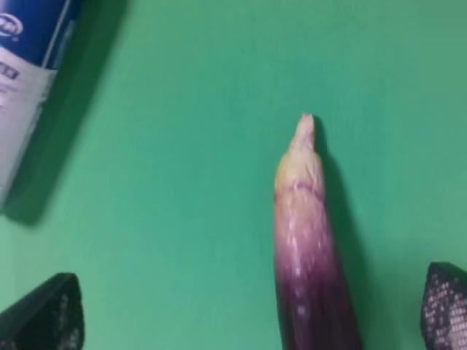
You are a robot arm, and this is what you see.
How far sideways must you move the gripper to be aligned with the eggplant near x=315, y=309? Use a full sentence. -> The horizontal offset in the image from the tool tip to the eggplant near x=315, y=309 is 35 mm right.
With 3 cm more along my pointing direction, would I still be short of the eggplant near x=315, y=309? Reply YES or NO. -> YES
